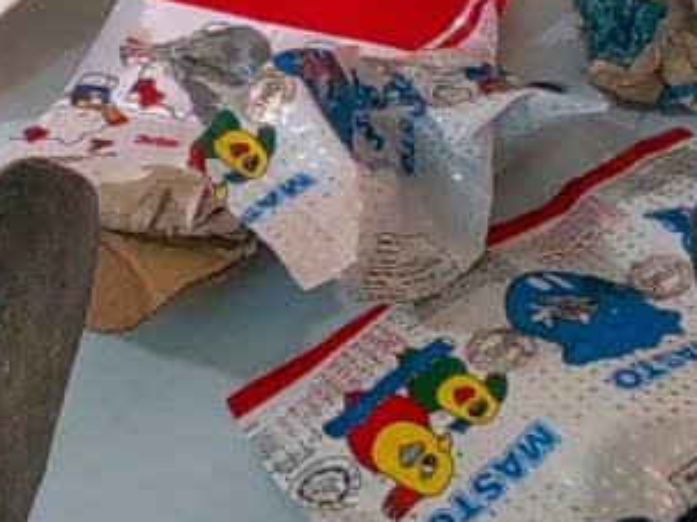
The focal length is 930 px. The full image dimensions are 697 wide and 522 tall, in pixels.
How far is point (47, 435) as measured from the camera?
0.297 ft

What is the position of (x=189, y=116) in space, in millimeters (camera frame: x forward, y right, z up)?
(237, -41, 37)

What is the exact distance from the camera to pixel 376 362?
0.18 meters

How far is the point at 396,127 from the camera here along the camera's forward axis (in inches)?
7.75

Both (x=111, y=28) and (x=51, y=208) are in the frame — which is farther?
(x=111, y=28)

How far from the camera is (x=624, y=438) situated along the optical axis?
0.16 metres

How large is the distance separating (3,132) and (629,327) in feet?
0.56

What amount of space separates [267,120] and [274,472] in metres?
0.06

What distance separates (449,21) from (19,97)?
4.88 inches

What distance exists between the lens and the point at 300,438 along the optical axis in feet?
0.57

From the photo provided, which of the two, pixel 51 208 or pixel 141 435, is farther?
pixel 141 435

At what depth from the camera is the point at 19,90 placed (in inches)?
10.41

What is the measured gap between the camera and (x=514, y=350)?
17.9cm

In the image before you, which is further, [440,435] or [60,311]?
[440,435]

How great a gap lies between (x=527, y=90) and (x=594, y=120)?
3.7 centimetres

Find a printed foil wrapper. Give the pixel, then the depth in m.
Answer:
(507,401), 0.171 m

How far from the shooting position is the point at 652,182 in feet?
0.69

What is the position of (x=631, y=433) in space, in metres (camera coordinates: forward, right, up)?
(0.164, 0.048, -0.029)
